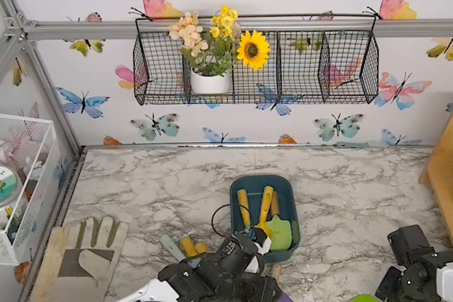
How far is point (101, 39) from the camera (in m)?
0.999
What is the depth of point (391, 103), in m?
1.151
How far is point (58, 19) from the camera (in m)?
0.954
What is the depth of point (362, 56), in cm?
98.8
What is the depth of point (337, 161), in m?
1.203
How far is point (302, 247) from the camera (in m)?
1.017
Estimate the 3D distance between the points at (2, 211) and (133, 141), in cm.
62.7
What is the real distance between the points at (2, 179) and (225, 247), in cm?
39.4
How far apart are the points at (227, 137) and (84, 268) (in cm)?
57.1
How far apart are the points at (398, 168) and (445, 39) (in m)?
0.368
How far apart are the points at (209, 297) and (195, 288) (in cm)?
3.0
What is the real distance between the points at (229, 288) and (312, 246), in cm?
40.4
